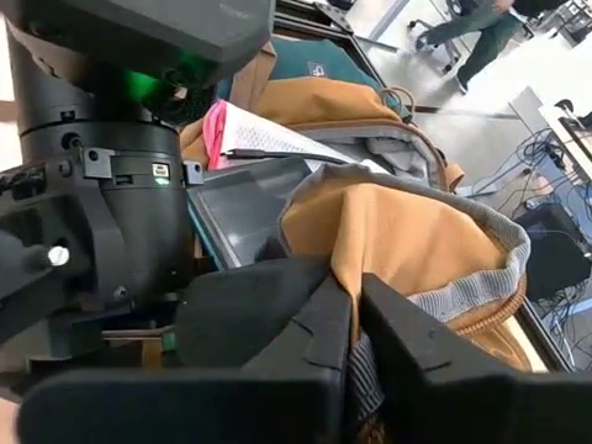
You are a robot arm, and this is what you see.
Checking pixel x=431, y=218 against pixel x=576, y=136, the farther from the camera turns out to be pixel x=576, y=136.
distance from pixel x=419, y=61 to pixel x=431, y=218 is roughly 4225 mm
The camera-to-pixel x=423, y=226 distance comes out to 126 mm.
